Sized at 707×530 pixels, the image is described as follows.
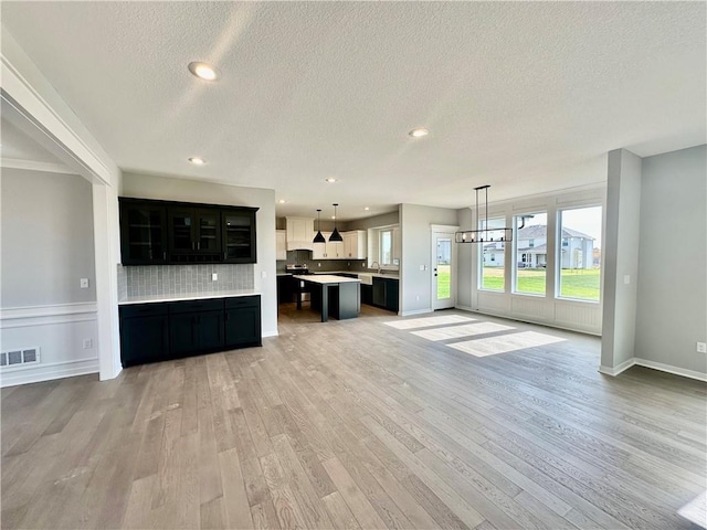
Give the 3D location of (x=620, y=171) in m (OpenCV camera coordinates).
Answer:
(3.13, -1.10, 3.37)

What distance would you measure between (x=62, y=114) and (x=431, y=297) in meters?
7.03

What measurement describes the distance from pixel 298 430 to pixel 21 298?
3.66 m

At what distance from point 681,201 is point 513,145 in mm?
2237

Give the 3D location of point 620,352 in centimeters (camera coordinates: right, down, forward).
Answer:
(333, 110, 358)

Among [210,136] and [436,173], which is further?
[436,173]

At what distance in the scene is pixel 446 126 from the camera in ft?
8.85

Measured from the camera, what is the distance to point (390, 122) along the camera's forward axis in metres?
2.61

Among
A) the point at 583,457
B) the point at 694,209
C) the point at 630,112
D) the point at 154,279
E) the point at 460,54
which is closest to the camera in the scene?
the point at 460,54

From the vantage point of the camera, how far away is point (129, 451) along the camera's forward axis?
2148 millimetres

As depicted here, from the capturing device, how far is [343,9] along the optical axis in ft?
4.67

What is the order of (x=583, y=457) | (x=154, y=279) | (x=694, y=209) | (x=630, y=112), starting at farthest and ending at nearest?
(x=154, y=279) → (x=694, y=209) → (x=630, y=112) → (x=583, y=457)

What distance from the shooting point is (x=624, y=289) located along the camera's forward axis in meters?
3.57

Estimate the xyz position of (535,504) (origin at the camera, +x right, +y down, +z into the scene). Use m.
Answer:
(1.07, 1.40, 1.68)

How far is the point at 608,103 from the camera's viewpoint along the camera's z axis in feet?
7.62

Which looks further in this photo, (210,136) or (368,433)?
(210,136)

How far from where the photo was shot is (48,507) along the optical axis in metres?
1.67

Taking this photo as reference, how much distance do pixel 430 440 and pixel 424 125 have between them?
2726mm

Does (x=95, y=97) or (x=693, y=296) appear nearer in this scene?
(x=95, y=97)

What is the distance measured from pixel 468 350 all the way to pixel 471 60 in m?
3.80

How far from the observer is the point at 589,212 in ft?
17.2

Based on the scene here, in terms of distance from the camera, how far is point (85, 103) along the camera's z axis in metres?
2.26

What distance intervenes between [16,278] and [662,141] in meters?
7.47
